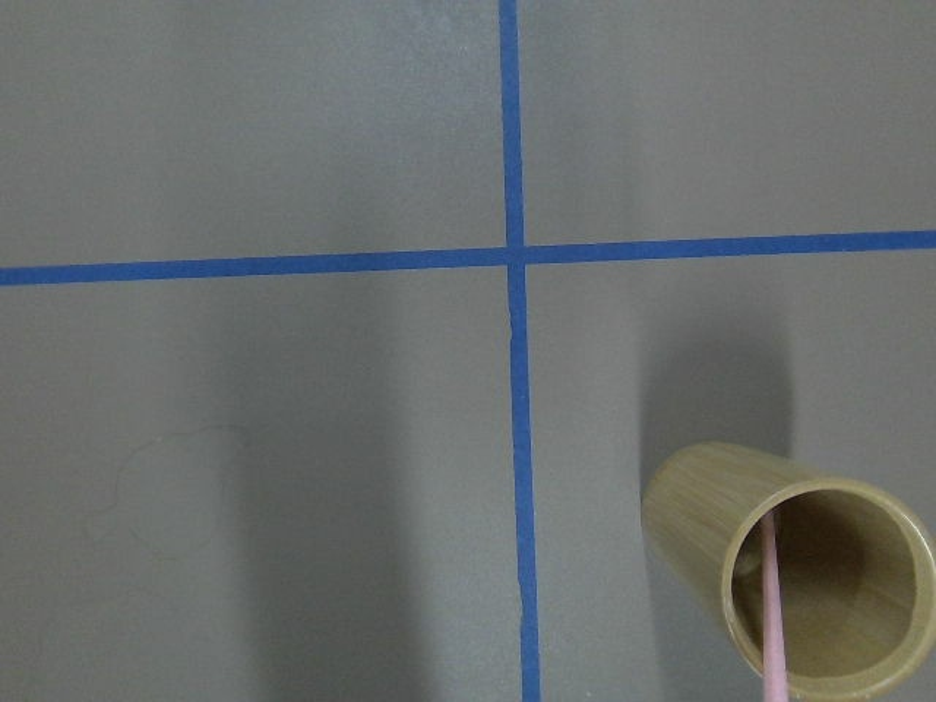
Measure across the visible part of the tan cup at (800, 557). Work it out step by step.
Actual size: about 7.5 cm
Opposite edges: (721, 620), (883, 493)
Size in pixels = sqrt((883 - 721)^2 + (620 - 493)^2) = 206 px
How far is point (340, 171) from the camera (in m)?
0.375
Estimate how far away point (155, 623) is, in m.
0.375
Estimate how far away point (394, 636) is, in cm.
37.2
